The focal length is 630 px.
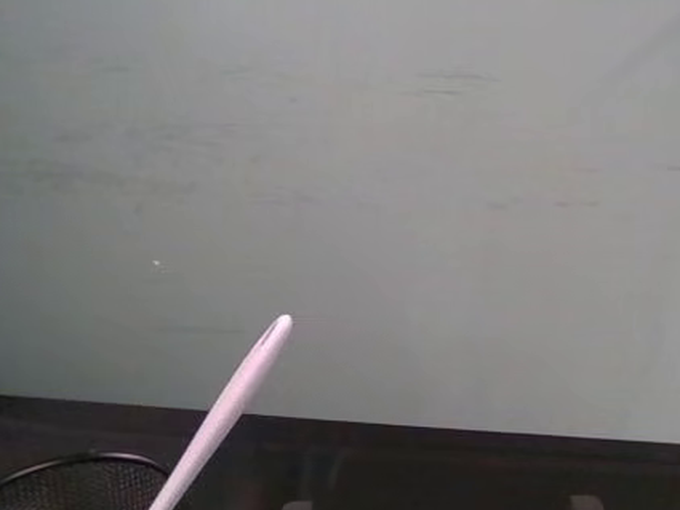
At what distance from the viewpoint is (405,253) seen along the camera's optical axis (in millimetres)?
794

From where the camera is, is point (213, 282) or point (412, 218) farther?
point (213, 282)

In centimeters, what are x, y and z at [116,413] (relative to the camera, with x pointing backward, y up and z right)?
(-52.4, -13.0, -18.2)

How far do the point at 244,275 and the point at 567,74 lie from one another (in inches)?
18.34

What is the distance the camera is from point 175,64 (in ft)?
2.54

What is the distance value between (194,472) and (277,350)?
5.9cm

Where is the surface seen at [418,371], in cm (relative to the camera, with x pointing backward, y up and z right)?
(-83.3, -15.7, 10.5)

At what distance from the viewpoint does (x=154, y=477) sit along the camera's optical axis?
0.940ft

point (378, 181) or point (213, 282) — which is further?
point (213, 282)

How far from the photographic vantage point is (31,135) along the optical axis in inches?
32.35

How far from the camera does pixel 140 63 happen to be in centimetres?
78.1

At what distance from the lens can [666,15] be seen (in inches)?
26.99

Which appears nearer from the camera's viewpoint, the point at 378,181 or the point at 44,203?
the point at 378,181

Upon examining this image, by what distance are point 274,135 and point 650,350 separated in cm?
55.3

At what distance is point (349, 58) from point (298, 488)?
500mm

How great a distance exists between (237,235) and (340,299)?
0.503ft

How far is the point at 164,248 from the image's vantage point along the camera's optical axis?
0.83 meters

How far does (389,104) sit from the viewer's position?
752 mm

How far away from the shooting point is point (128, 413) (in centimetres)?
52.4

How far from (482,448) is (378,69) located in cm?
45.8

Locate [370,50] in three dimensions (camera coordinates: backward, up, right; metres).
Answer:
(-0.740, 0.236, 0.036)
